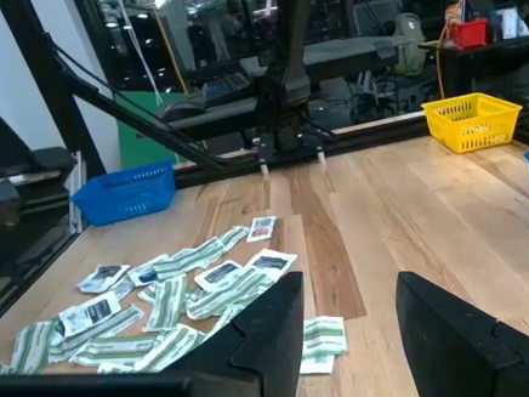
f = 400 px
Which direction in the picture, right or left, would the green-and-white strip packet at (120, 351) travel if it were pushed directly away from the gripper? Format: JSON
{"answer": "left"}
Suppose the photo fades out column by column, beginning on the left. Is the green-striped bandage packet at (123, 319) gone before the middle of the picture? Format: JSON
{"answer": "yes"}
